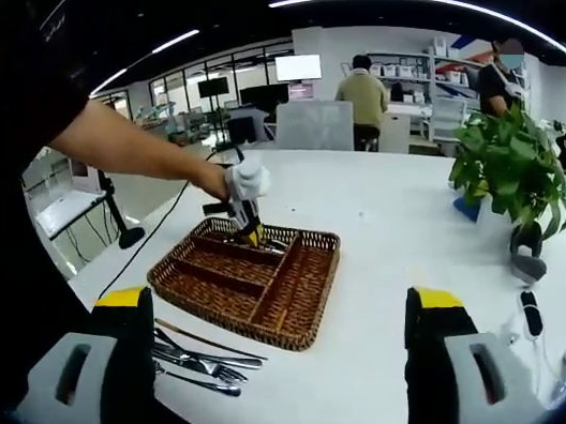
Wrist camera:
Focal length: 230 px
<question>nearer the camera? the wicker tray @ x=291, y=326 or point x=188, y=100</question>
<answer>The wicker tray @ x=291, y=326</answer>
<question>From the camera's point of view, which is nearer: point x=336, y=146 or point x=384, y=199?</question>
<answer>Point x=384, y=199</answer>
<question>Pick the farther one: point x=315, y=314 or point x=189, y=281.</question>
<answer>Point x=189, y=281</answer>
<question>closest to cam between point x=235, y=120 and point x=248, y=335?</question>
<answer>Point x=248, y=335</answer>
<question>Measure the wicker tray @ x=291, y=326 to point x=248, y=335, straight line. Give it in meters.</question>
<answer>About 0.072 m</answer>
